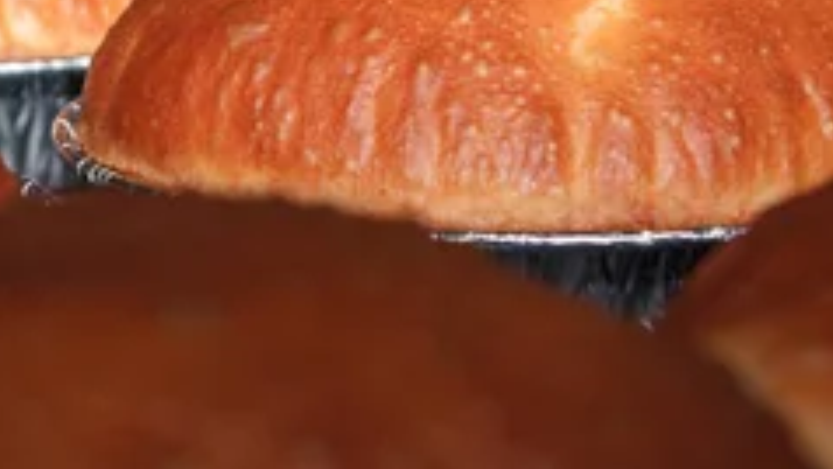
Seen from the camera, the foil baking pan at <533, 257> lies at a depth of 107 centimeters.
